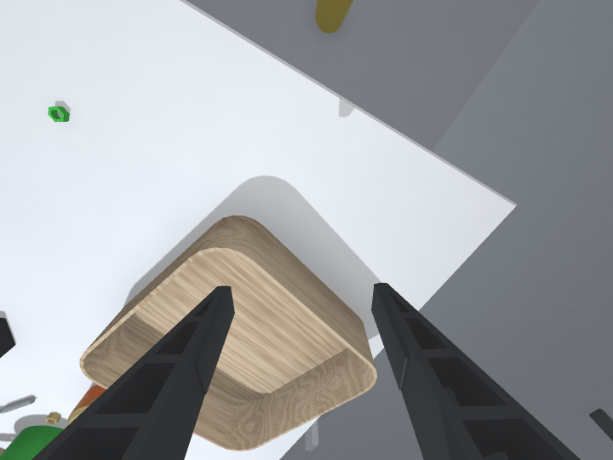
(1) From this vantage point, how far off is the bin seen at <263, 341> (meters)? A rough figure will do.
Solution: 0.28 meters
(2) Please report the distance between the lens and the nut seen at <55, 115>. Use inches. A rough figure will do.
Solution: 7 inches
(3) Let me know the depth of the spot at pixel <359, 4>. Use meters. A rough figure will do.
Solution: 0.80 meters
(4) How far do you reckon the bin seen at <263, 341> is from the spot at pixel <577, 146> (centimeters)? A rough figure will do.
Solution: 137 centimeters
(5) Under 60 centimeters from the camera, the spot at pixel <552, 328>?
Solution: no
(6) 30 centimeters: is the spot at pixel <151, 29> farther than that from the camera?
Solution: no
